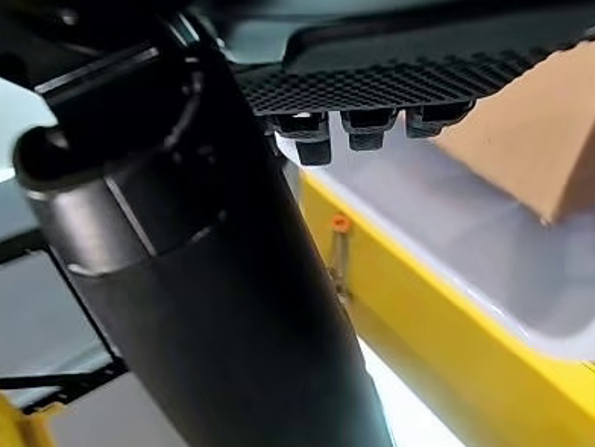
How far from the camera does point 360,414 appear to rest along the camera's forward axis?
83mm

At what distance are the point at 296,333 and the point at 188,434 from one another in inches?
1.09

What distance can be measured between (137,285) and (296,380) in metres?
0.030

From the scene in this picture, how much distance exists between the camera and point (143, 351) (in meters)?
0.065

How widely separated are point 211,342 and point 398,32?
0.047m

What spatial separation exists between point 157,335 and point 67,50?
36 mm

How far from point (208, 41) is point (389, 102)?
4.5cm

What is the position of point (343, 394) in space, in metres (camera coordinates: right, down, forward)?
(0.008, 0.030, 0.079)

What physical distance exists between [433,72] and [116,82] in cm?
4.6

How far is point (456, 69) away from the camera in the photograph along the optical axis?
7.2 centimetres

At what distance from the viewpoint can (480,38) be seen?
0.059 meters

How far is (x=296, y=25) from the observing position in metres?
0.057

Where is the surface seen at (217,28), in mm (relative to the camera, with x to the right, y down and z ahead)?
(-9, -23, 58)

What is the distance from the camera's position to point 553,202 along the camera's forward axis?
0.353 metres

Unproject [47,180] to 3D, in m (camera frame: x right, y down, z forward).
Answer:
(-0.029, -0.005, 0.056)

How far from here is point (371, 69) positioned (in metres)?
0.073

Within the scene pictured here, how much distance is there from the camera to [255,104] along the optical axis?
3.45 inches

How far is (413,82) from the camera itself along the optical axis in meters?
0.079
